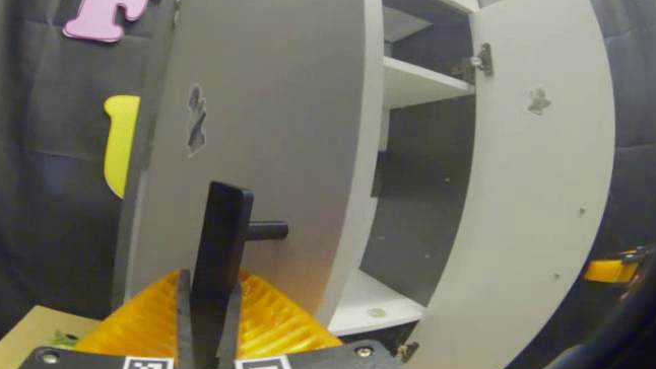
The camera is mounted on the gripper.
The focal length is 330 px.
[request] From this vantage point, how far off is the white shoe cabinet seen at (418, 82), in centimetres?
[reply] 32.0
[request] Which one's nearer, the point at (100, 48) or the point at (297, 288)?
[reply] point at (297, 288)
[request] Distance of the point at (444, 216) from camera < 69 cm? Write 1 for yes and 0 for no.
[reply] 1
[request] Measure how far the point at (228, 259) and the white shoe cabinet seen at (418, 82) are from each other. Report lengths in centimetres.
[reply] 28.4
